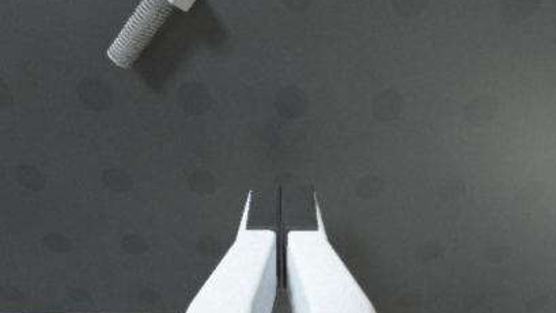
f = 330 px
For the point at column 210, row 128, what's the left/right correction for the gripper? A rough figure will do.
Left by 1 in

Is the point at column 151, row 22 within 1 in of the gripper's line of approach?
No

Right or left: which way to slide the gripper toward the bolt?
Left

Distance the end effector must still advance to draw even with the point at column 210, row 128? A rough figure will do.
1 in

